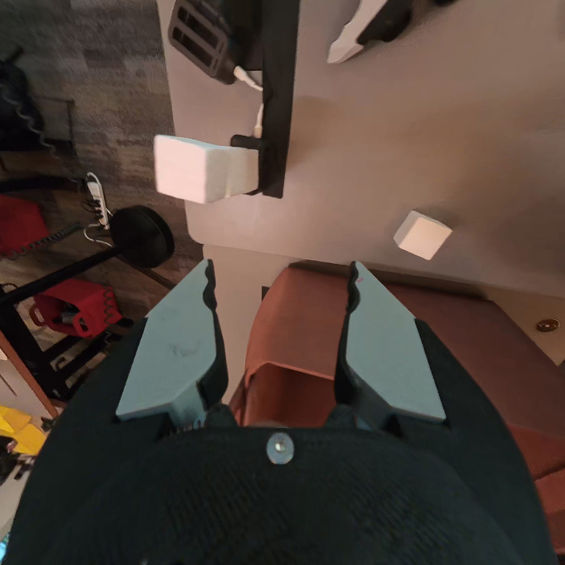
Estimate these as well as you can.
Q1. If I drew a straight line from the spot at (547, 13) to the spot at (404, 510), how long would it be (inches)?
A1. 18.3

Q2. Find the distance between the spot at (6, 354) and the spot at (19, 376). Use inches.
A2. 6.3

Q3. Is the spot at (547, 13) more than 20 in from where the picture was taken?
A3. No.

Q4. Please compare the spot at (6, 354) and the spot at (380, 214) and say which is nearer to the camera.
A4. spot at (380, 214)

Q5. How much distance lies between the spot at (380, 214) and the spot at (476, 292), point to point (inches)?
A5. 9.5

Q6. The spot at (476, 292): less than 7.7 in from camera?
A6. No.

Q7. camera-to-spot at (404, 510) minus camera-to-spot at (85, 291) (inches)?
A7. -63.0

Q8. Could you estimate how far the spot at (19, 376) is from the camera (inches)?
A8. 45.3

